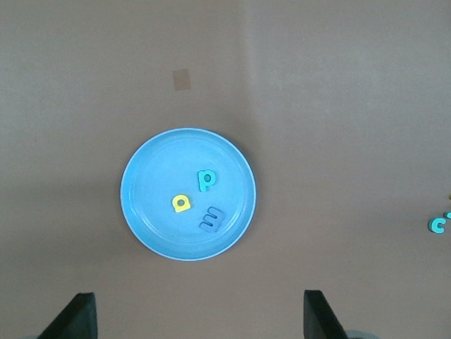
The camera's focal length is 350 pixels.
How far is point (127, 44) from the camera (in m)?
0.509
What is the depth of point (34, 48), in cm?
50.6
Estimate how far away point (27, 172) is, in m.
0.527
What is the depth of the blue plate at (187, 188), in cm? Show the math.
True span ≈ 19.8 cm
Edges: (120, 194), (255, 194)
Span in the image = 255 − 120 = 135 px
Depth = focal length × true span / span in the image = 350 × 19.8 / 135 = 51.3 cm
